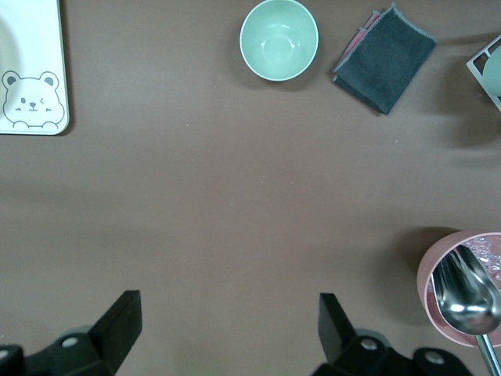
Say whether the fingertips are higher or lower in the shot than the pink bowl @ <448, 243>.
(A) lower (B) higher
A
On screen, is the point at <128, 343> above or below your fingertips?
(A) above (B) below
B
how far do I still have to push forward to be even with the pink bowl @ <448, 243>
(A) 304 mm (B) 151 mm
A
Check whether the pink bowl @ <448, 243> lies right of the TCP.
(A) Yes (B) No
A
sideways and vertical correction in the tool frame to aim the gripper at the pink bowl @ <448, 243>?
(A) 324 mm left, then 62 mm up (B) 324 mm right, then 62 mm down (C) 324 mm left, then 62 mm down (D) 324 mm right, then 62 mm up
B
